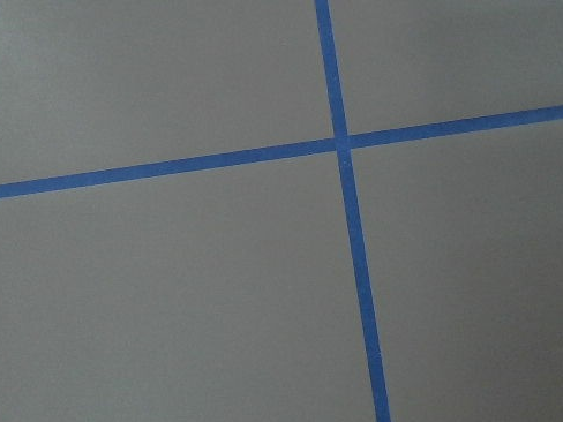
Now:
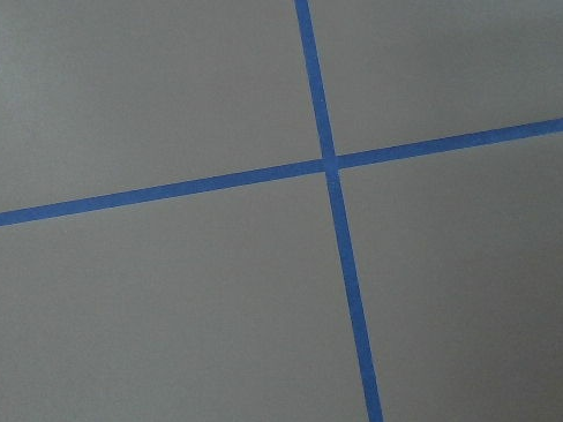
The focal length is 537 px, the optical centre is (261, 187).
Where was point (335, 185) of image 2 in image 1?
[346, 164]
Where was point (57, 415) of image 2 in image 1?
[59, 389]
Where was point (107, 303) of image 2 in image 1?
[113, 279]
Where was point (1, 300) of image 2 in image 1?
[6, 272]
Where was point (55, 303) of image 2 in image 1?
[60, 277]
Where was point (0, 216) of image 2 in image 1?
[6, 187]
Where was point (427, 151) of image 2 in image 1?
[441, 133]
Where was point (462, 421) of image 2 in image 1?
[467, 406]
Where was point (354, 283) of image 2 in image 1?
[363, 264]
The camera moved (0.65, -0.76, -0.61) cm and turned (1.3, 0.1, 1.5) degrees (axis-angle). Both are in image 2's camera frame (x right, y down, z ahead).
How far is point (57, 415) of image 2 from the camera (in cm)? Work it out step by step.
Same point in image 1: (59, 389)
Lens distortion: small
Corrected for the turn = (59, 389) rotated by (-1.3, -0.1, -1.5) degrees = (62, 408)
Shift in y = 408 - 415 = -7 px, too small to triangulate
Depth by eye ≈ 39.6 cm
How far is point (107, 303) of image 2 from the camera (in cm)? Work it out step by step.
Same point in image 1: (113, 279)
Lens distortion: small
Corrected for the turn = (113, 279) rotated by (-1.3, -0.1, -1.5) degrees = (114, 296)
Shift in x = 114 - 107 = 7 px, too small to triangulate
Depth by eye ≈ 40.0 cm
